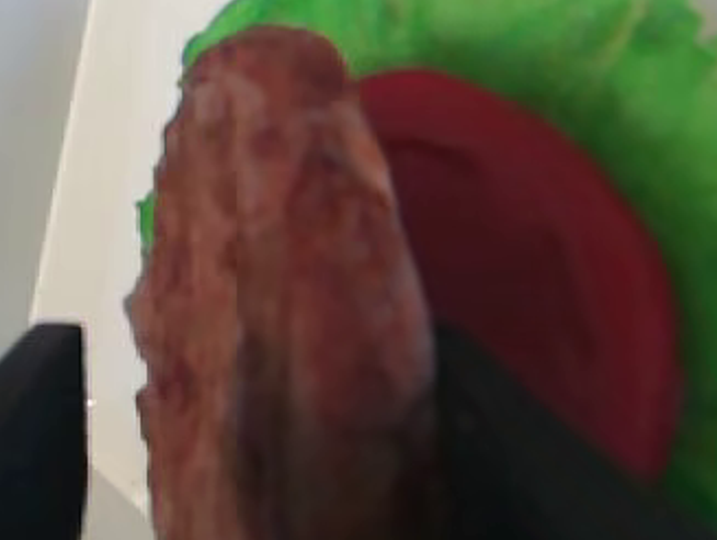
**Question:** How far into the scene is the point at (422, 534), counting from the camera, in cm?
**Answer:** About 10.5 centimeters.

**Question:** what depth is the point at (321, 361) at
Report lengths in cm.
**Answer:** About 10.2 centimeters.

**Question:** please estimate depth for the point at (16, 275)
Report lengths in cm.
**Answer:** About 27.2 centimeters.

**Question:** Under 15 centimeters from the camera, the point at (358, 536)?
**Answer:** Yes.

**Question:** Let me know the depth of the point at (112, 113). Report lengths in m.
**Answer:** About 0.250 meters.

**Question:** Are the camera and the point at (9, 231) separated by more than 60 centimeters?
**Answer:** No.

